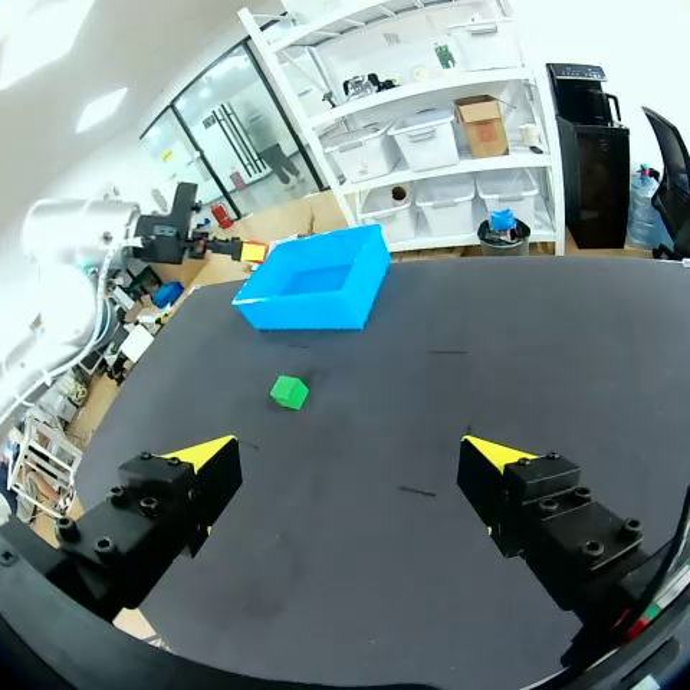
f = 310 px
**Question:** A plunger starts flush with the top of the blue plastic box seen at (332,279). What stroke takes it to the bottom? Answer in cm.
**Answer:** 7

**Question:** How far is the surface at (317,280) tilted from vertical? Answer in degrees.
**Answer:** 87

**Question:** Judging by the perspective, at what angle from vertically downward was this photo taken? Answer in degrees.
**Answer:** 48

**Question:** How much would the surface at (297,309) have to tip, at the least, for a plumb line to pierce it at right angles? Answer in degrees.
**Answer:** 89

